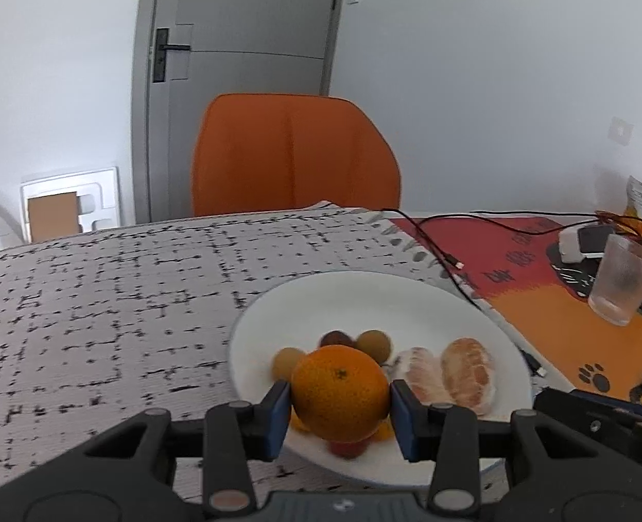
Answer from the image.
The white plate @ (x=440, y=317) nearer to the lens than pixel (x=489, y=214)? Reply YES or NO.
YES.
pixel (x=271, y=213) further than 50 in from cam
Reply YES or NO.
NO.
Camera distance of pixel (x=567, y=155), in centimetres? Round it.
Approximately 71 cm.
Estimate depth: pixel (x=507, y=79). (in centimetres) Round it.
Approximately 82 cm.
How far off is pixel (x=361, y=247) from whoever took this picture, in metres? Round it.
Approximately 0.46 m.
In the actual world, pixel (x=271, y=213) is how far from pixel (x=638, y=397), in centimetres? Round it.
Approximately 50 cm.
